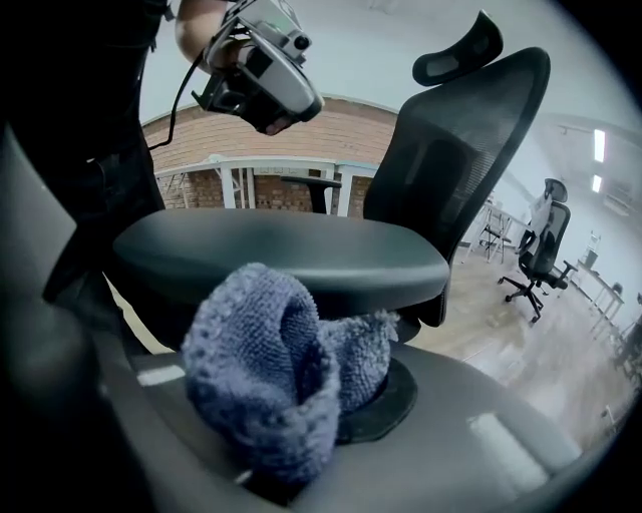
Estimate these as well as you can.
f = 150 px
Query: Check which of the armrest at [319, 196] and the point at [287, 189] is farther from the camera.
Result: point at [287, 189]
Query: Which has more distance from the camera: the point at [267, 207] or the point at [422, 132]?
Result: point at [267, 207]
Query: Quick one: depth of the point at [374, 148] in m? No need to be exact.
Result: 1.4
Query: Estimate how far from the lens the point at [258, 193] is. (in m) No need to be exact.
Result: 1.5
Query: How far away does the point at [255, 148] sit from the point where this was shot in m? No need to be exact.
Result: 1.3
